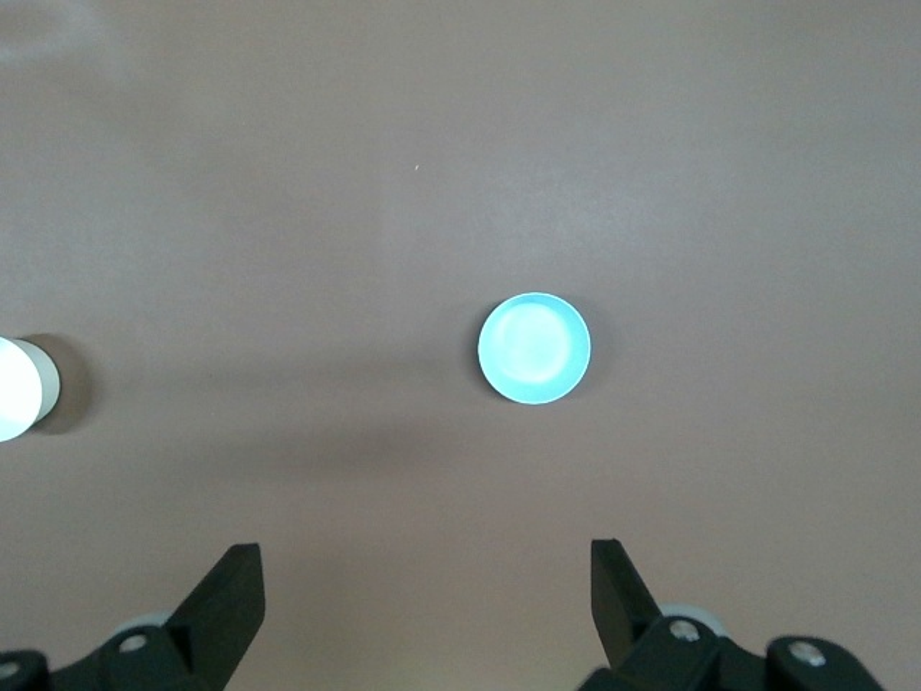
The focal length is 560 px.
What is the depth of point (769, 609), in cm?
67.7
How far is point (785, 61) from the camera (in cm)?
59.7
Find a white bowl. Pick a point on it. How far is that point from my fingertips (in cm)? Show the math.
Where the fingertips would meet: at (427, 550), depth ≈ 16.4 cm
White bowl: at (12, 389), depth ≈ 61.1 cm
Forward = object depth - fingertip depth = 61.1 - 16.4 = 44.7 cm
Right of the fingertips ≈ -49.0 cm
Down from the fingertips ≈ -1.4 cm
Straight-line distance = sqrt(forward^2 + right^2 + down^2) = sqrt(44.7^2 + (-49.0)^2 + (-1.4)^2) = 66.3 cm
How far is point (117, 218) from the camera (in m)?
0.632
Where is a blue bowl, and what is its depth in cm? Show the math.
Pixel: (533, 349)
Edge pixels: (477, 348), (590, 348)
Size in the image = 590 - 477 = 113 px
Actual size ≈ 12.5 cm
Depth = focal length * actual size / size in the image = 560 * 12.5 / 113 = 61.9 cm
